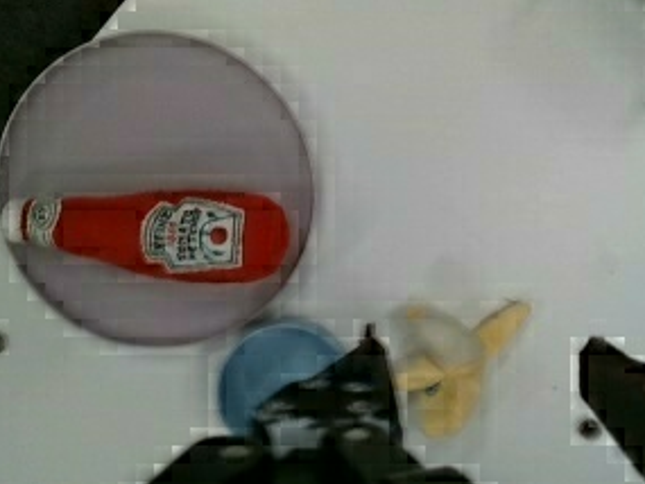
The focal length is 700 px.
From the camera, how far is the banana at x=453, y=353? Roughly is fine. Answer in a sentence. From the lens, the banana at x=453, y=353 is about 22 in away.
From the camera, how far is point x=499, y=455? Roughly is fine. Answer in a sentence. From the lens, point x=499, y=455 is about 23 in away.
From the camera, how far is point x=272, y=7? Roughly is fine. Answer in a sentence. From the lens, point x=272, y=7 is about 24 in away.
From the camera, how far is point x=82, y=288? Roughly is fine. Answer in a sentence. From the lens, point x=82, y=288 is about 23 in away.
